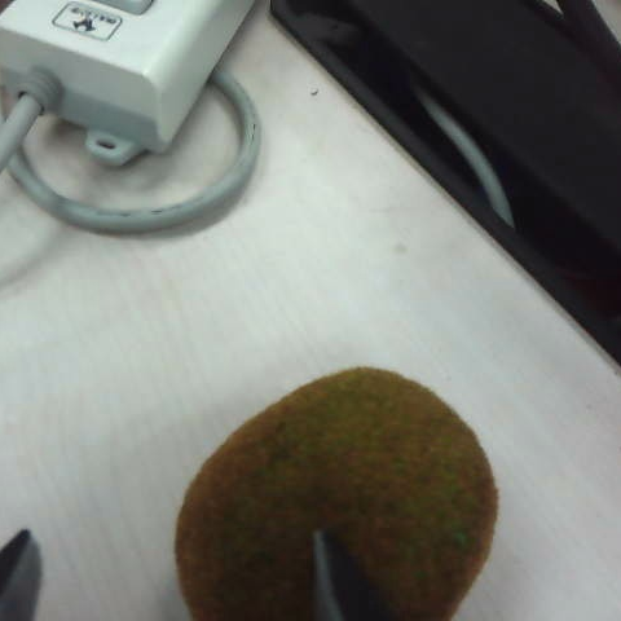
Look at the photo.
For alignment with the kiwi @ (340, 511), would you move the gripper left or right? right
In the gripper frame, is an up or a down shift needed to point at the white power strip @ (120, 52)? up
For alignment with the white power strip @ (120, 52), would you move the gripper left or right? left
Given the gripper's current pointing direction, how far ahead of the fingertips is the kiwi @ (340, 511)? 0.007 m
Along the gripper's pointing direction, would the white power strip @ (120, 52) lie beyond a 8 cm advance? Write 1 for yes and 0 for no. 1
